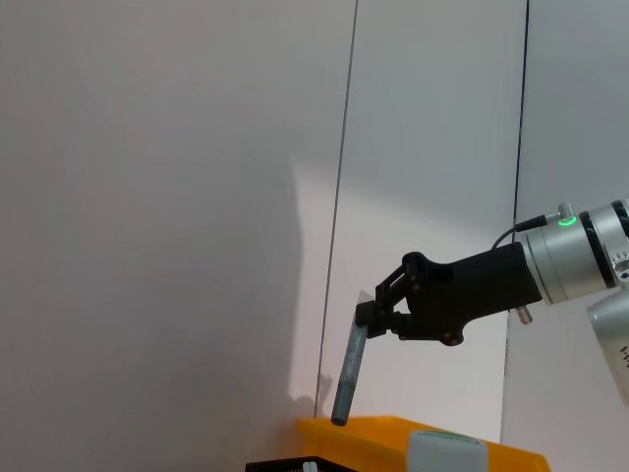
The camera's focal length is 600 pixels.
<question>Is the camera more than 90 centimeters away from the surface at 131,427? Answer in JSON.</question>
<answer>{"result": false}</answer>
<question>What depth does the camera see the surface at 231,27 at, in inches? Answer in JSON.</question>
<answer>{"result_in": 22.2}</answer>
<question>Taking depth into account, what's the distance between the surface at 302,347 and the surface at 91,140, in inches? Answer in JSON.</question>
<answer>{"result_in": 11.4}</answer>
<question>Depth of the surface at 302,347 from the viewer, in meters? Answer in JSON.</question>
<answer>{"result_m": 0.615}</answer>
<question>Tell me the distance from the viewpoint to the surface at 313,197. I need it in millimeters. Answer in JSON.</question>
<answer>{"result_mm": 630}</answer>
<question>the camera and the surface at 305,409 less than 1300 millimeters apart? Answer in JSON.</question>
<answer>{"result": true}</answer>
